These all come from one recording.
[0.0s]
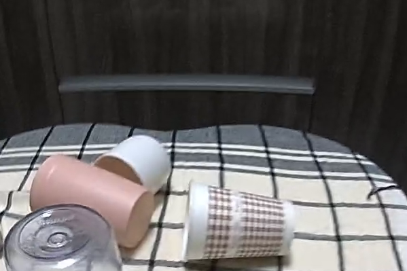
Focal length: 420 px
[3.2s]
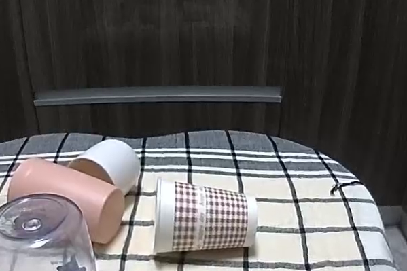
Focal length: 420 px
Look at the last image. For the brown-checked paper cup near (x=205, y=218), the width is 60 millimetres.
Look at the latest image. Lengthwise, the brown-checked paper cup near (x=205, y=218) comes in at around 95 millimetres.
